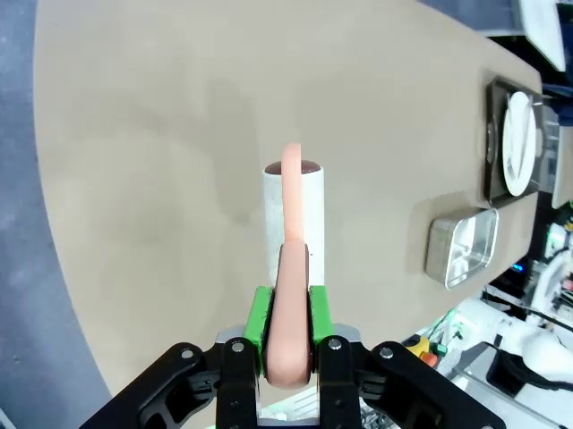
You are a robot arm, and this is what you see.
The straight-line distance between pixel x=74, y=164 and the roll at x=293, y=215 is 21 cm.
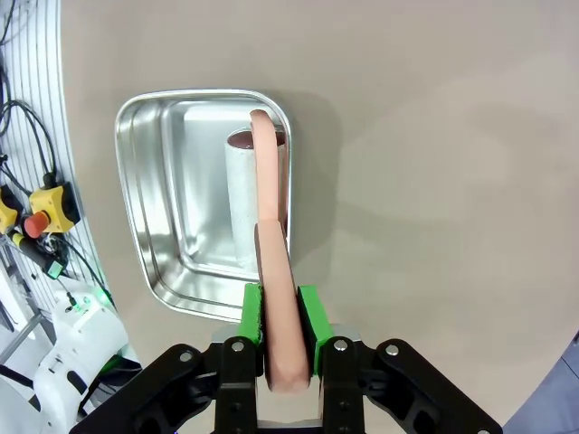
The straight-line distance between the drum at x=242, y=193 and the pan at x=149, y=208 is 10 cm.
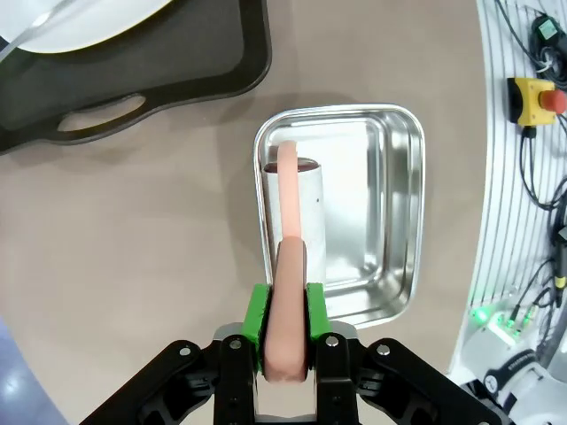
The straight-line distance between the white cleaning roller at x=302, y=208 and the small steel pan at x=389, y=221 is 12 cm.
